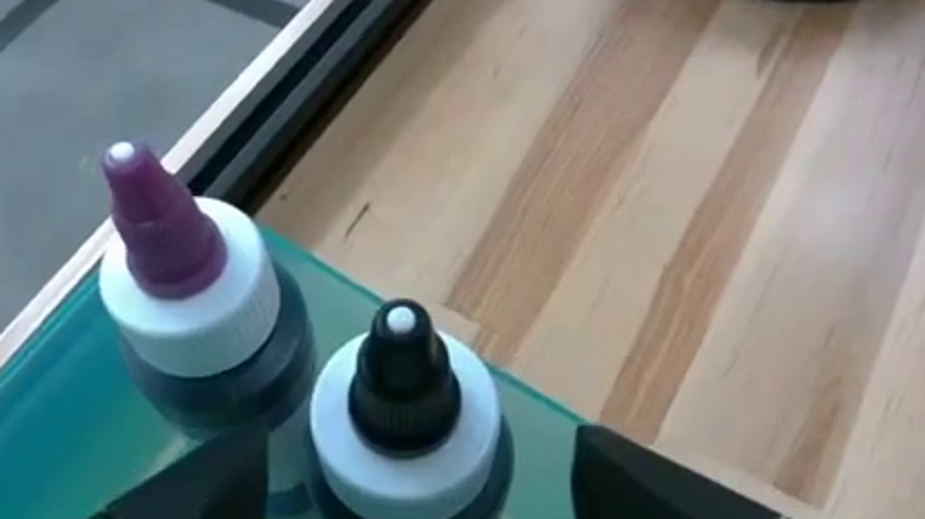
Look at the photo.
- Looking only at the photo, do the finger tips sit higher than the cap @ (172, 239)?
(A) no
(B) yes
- A
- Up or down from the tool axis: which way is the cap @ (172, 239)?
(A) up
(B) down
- A
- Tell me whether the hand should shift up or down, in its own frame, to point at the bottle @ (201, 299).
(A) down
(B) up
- B
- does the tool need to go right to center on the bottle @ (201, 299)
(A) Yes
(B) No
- B
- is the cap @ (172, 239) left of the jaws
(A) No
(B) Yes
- B
